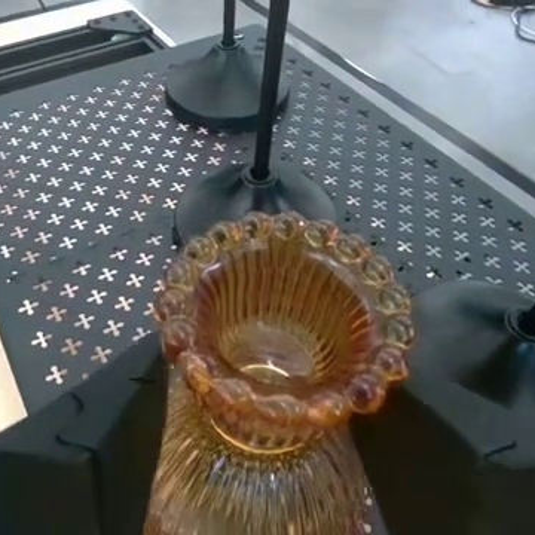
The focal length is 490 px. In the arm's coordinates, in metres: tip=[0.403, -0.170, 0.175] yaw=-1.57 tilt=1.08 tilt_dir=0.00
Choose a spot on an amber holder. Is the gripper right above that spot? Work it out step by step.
Amber holder: pixel (277, 318)
Where the gripper would land: (257, 352)
Offset right in the image ≈ 0.002 m
Offset up in the image ≈ -0.004 m
Image right, in the arm's axes = (cos(yaw), sin(yaw)) = (cos(-1.57), sin(-1.57)) = (0.001, -1.000)
Image up, in the arm's axes = (-sin(yaw), cos(yaw)) = (1.000, 0.001)
Move = offset right × image right + offset up × image up = 0.002 × (0.001, -1.000) + (-0.004) × (1.000, 0.001) = (-0.004, -0.002) m
New position = tip + move = (0.403, -0.170) + (-0.004, -0.002) = (0.399, -0.172) m
Distance to move = √((-0.004)² + (-0.002)²) = 0.004 m
Lined up (within 0.02 m)? 0.004 < 0.02, so yes
